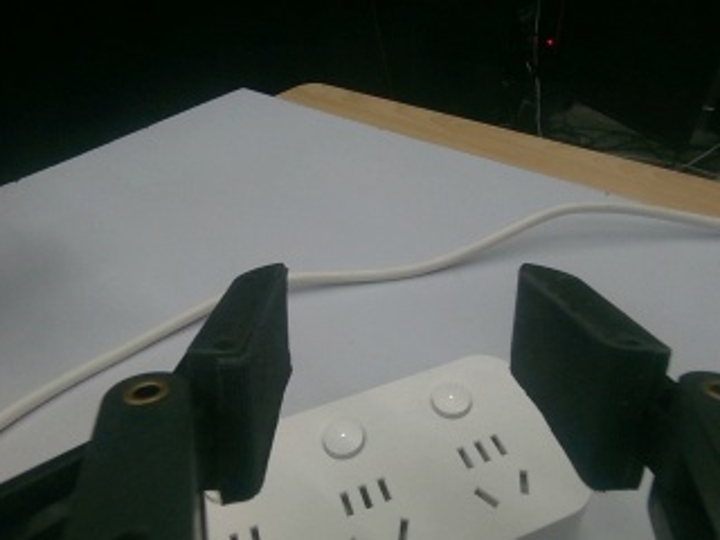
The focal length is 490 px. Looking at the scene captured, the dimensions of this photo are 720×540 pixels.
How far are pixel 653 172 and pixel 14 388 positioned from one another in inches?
17.54

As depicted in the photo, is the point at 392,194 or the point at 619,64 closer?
the point at 392,194

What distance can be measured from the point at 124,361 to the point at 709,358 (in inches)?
11.16

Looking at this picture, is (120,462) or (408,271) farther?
(408,271)

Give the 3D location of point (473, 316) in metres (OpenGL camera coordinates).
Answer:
(0.059, -0.024, -0.258)

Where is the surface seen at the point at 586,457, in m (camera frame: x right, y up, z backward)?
(0.036, -0.030, -0.079)

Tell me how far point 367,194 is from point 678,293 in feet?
0.663

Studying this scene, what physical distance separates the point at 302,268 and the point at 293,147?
0.573 ft

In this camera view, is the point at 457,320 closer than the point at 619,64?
Yes

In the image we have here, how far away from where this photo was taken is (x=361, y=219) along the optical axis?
0.336 metres

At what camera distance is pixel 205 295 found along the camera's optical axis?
0.282 meters

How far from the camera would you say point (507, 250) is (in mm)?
298

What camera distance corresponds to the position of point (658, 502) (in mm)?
69

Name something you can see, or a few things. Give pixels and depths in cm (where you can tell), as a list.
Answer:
- cable (390, 271)
- power strip (412, 462): 16.6 cm

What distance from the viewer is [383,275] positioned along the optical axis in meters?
0.282

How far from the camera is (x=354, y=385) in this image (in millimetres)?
228

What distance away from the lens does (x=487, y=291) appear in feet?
0.894

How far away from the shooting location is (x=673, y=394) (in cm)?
7.0
